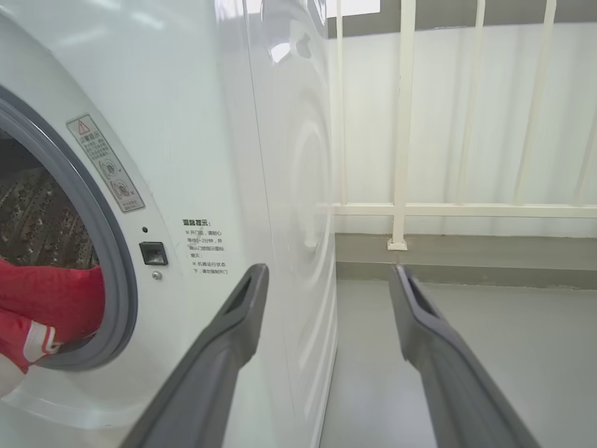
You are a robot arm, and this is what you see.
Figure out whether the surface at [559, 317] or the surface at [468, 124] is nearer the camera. the surface at [559, 317]
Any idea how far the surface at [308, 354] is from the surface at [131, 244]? 0.285 meters
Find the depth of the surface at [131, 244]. 0.276 meters
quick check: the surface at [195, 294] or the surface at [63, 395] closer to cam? the surface at [195, 294]
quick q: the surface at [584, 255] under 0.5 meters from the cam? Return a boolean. false
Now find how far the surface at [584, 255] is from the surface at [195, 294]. 1.254 meters
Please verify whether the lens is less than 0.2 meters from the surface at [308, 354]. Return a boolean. false
